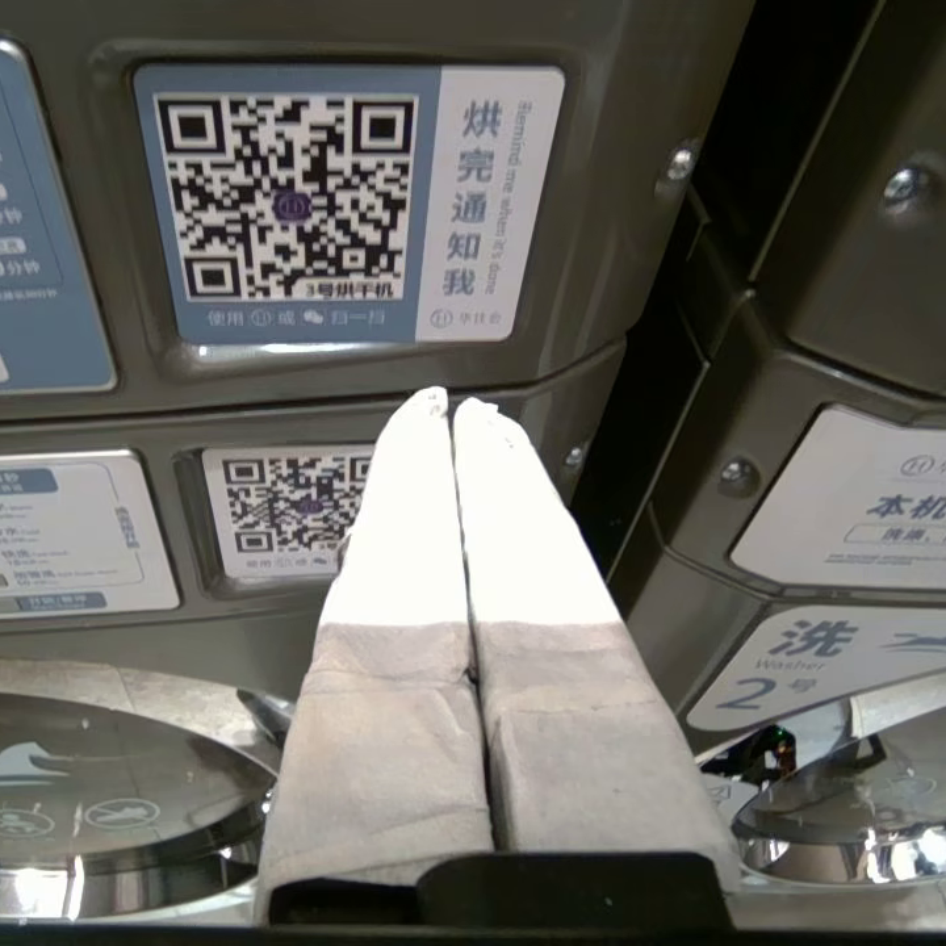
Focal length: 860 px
(1) Is the QR sticker at 285,162's width under 4 cm? (Y/N)
Solution: N
